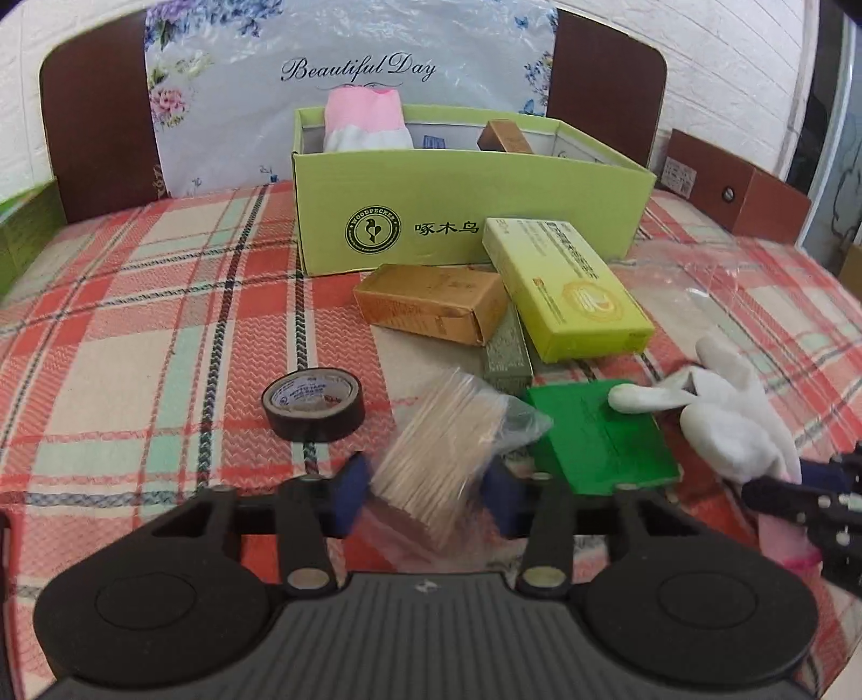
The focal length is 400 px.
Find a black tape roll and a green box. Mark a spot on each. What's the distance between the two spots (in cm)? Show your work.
Black tape roll: pixel (315, 404), depth ≈ 17.5 cm
Green box: pixel (369, 210), depth ≈ 23.9 cm
Offset across the image ≈ 11.6 cm
Depth offset = 23.9 - 17.5 = 6.4 cm
Total distance = sqrt(offset across the image^2 + depth offset^2) = sqrt(11.6^2 + 6.4^2) = 13.2 cm
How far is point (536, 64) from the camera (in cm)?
39.1
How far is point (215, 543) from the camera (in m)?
0.07
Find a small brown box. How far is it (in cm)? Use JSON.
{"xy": [501, 134], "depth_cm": 27.4}
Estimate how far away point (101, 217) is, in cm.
36.0
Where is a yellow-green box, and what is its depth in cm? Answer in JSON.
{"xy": [576, 309], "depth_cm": 19.8}
